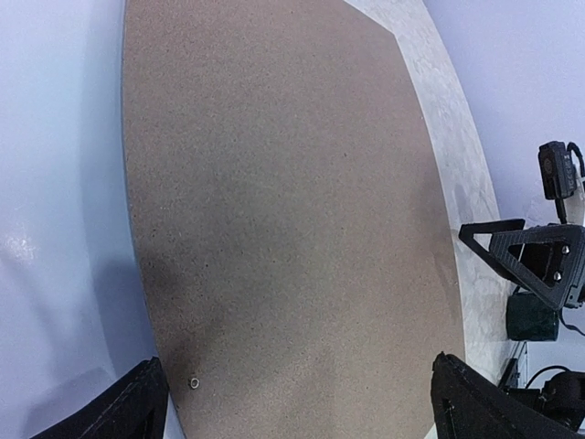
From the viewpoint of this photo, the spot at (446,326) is 27 cm away.
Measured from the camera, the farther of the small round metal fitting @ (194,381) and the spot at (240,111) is the spot at (240,111).
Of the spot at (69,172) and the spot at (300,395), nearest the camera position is the spot at (69,172).
